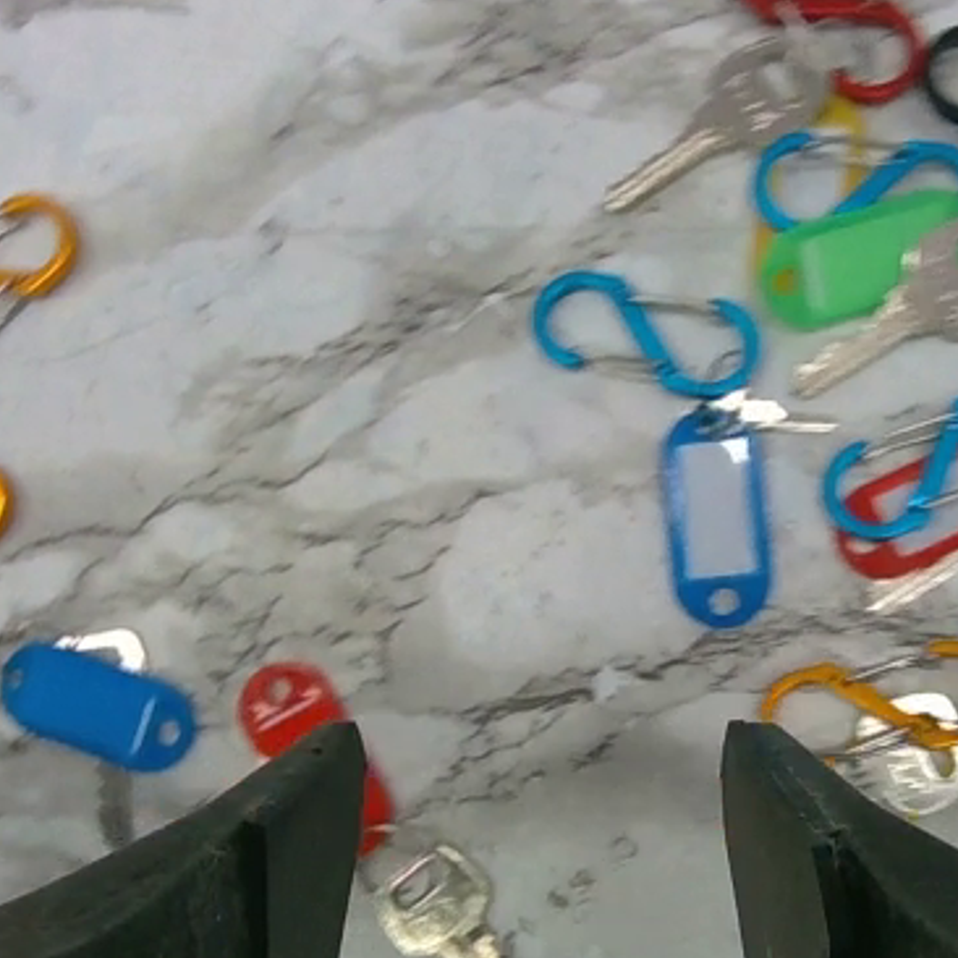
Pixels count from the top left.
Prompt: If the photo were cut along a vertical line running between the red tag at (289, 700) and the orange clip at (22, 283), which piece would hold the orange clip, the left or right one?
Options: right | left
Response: left

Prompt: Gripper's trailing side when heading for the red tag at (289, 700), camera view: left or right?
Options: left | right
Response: right

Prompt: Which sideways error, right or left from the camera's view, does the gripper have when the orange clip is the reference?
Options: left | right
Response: right

